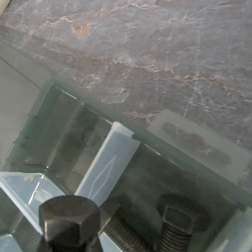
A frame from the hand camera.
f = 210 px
camera range to pixel (x=32, y=35): 22.1 cm.
the black hex-head screw at (x=69, y=230) distance from pixel (x=42, y=218): 1.0 cm.
depth of the black hex-head screw at (x=69, y=230): 7.0 cm.
pixel (x=214, y=0) range from camera: 16.5 cm.
3D dist pixel (x=214, y=0) to pixel (x=32, y=35): 17.4 cm.
nearest pick (pixel (x=42, y=218), pixel (x=230, y=55)): Pixel (x=42, y=218).
